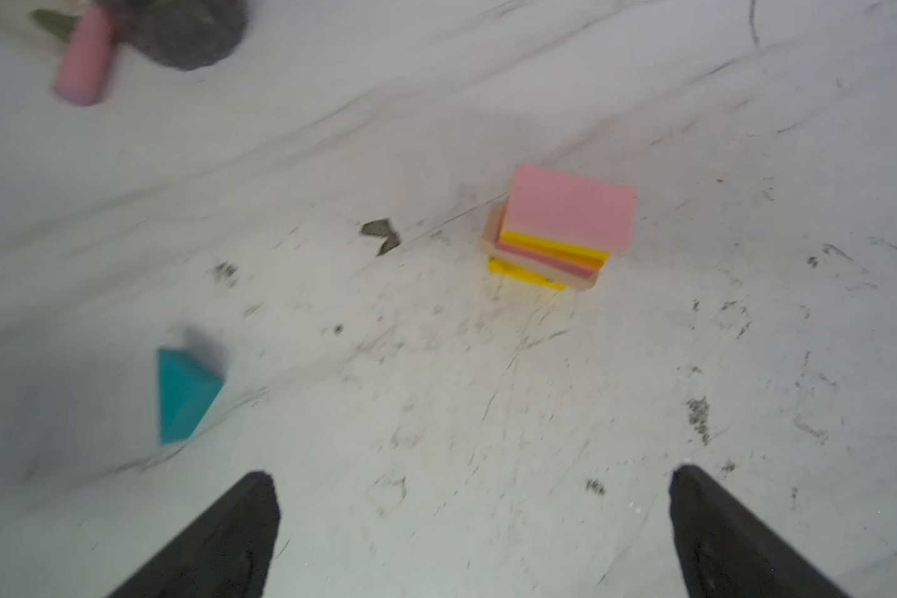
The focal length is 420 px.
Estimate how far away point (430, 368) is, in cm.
29.8
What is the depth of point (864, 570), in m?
0.260
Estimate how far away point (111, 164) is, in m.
0.350
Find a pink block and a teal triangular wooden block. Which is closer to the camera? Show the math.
Pink block: pixel (564, 207), depth ~ 20.4 cm
Teal triangular wooden block: pixel (190, 387), depth ~ 27.0 cm
Compare the depths: 20.4 < 27.0
Closer: pink block
